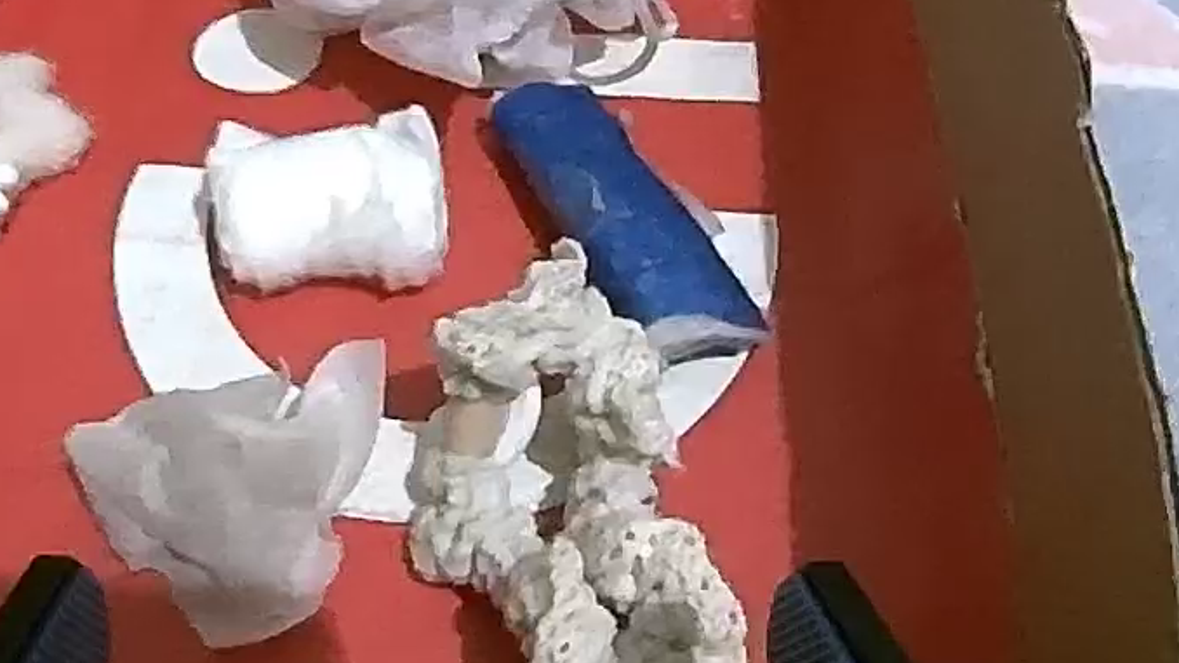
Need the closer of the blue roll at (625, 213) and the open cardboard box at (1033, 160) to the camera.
the open cardboard box

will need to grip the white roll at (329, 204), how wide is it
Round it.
Maybe 3 centimetres.

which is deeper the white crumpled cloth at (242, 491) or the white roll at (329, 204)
The white roll, by depth.

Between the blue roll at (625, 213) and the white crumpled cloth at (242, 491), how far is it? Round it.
Roughly 8 centimetres in a straight line.

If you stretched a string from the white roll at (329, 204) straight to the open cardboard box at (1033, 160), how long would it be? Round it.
That's roughly 12 centimetres.

